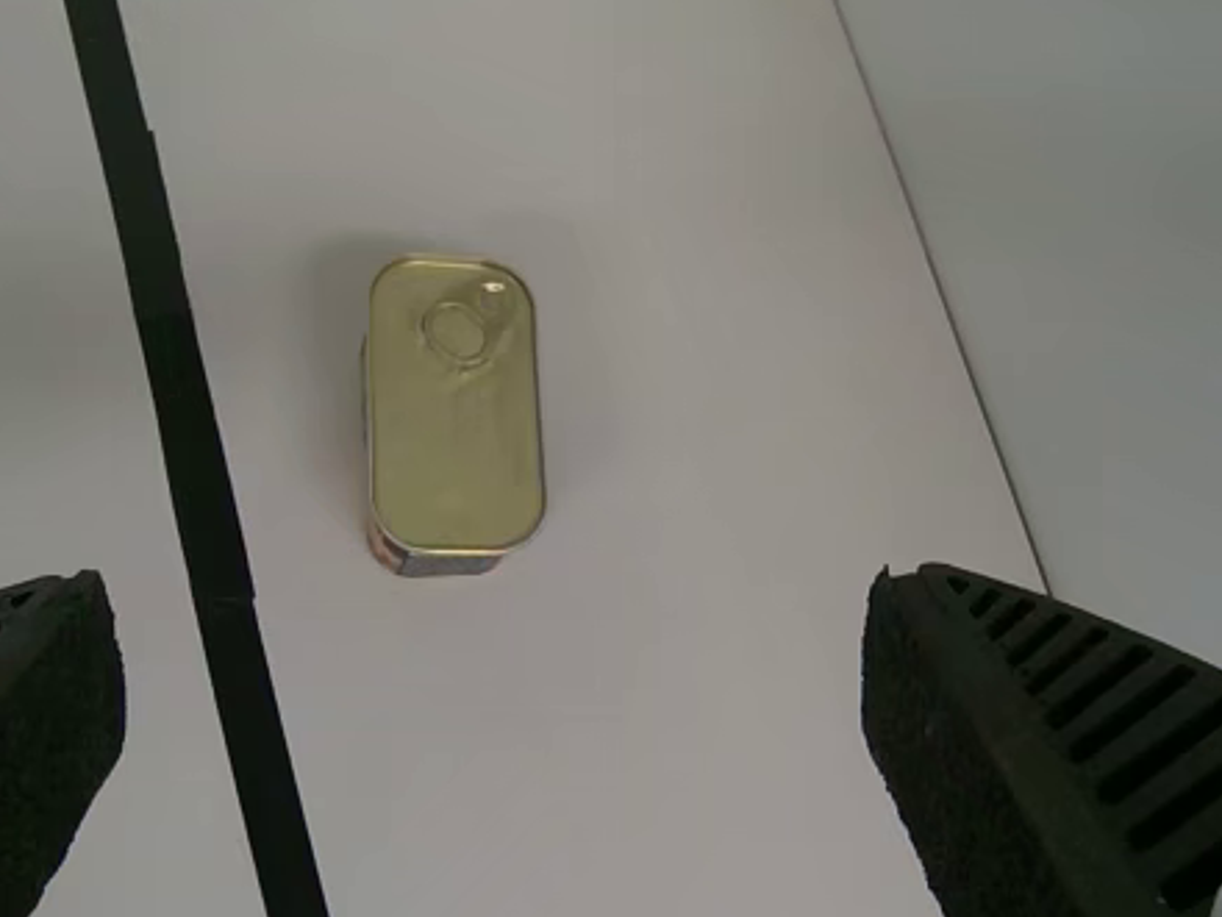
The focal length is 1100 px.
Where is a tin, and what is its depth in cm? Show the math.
Location: (456, 420)
Edges: (366, 418), (538, 412)
Size in the image = √((538 - 366)² + (418 - 412)²) = 172 px
Actual size ≈ 5.5 cm
Distance = focal length × actual size / size in the image = 1100 × 5.5 / 172 = 35.2 cm
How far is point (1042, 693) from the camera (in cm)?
9.0
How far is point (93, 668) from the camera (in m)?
0.108
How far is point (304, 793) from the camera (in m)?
0.353
